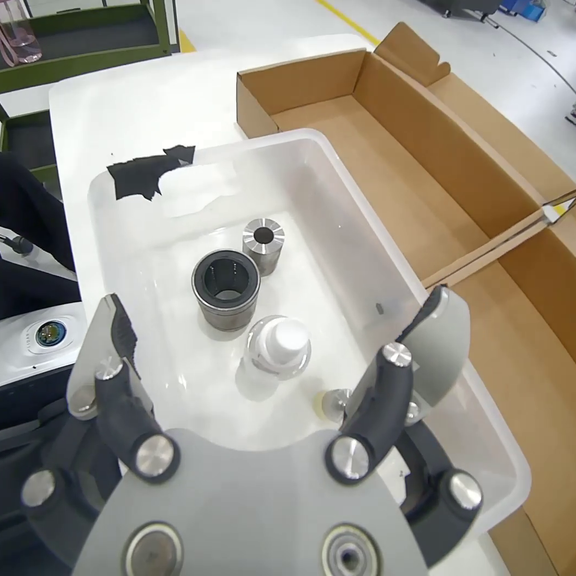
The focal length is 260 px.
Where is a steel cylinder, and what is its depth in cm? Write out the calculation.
Pixel: (264, 246)
Edge pixels: (242, 240), (280, 251)
Span in pixels = sqrt((280 - 242)^2 + (251 - 240)^2) = 40 px
Physical span ≈ 3.5 cm
Distance from the camera = focal length * physical span / span in pixels = 260 * 3.5 / 40 = 22.8 cm
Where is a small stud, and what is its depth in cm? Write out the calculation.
Pixel: (334, 403)
Edge pixels: (329, 420), (338, 389)
Span in pixels = sqrt((338 - 329)^2 + (420 - 389)^2) = 32 px
Physical span ≈ 2.5 cm
Distance from the camera = focal length * physical span / span in pixels = 260 * 2.5 / 32 = 20.3 cm
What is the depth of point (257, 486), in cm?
5.3
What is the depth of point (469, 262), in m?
0.220
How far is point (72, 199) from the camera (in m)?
0.302
